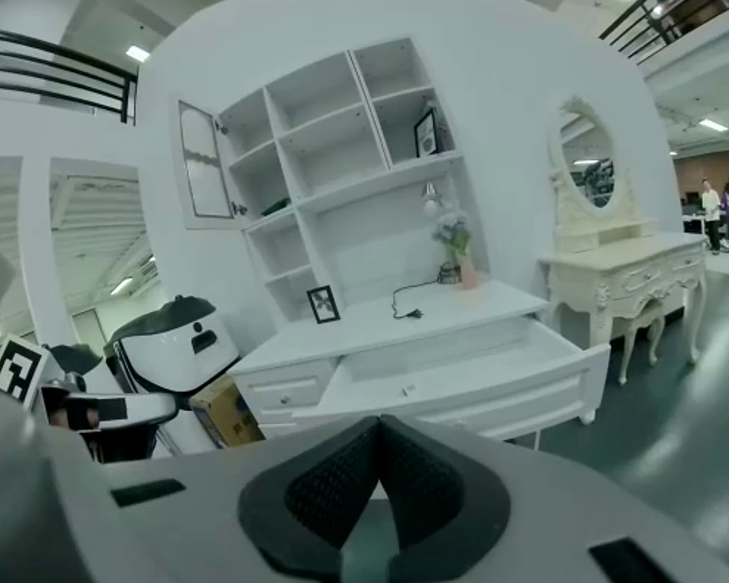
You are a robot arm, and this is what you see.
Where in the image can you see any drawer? (544,383)
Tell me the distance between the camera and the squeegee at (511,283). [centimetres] No squeegee in view, so I can't say.
